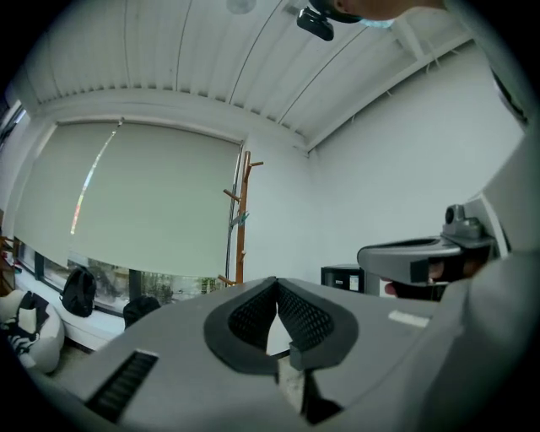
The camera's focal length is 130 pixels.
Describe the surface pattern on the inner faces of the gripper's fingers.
A textured grid of small bumps
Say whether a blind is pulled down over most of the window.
Yes, a blind covers most of the window.
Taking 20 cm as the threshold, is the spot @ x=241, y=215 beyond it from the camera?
Yep.
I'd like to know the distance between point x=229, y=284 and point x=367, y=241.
~124.6 cm.
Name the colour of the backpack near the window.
Black
